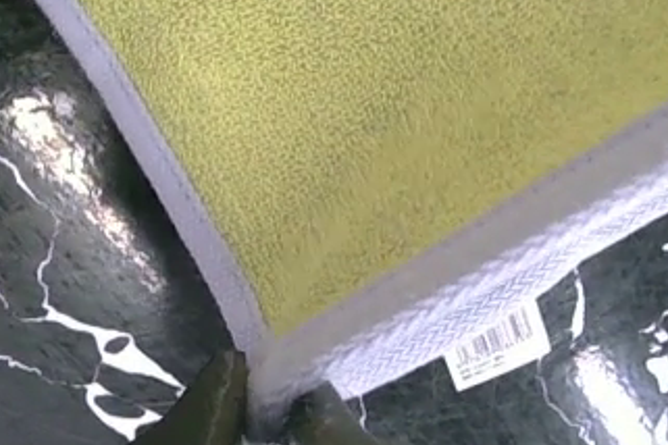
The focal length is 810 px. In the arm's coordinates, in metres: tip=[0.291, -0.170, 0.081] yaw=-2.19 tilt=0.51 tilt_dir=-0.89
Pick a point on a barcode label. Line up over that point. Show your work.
Barcode label: at (512, 342)
Where the gripper would land: (267, 381)
Error right in the image ~ 0.082 m
Error up in the image ~ -0.031 m (measured in the arm's xy plane; from this camera angle, the point appears above the landing spot)
Image right, in the arm's axes = (cos(yaw), sin(yaw)) = (cos(-2.19), sin(-2.19)) = (-0.580, -0.814)
Image up, in the arm's axes = (-sin(yaw), cos(yaw)) = (0.814, -0.580)
Move = error right * image right + error up * image up = 0.082 * (-0.580, -0.814) + (-0.031) * (0.814, -0.580) = (-0.073, -0.049) m
Goal = tip + move = (0.291, -0.170) + (-0.073, -0.049) = (0.218, -0.219) m
Distance to move = sqrt((-0.073)**2 + (-0.049)**2) = 0.088 m
Lined up already (within 0.02 m)? 0.088 >= 0.02, so no
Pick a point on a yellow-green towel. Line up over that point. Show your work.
Yellow-green towel: at (415, 30)
Where the gripper would land: (267, 381)
Error right in the image ~ 0.034 m
Error up in the image ~ 0.060 m
Image right, in the arm's axes = (cos(yaw), sin(yaw)) = (cos(-2.19), sin(-2.19)) = (-0.580, -0.814)
Image up, in the arm's axes = (-sin(yaw), cos(yaw)) = (0.814, -0.580)
Move = error right * image right + error up * image up = 0.034 * (-0.580, -0.814) + 0.060 * (0.814, -0.580) = (0.029, -0.062) m
Goal = tip + move = (0.291, -0.170) + (0.029, -0.062) = (0.320, -0.232) m
Distance to move = sqrt(0.029**2 + (-0.062)**2) = 0.068 m
Lined up already (within 0.02 m)? 0.068 >= 0.02, so no
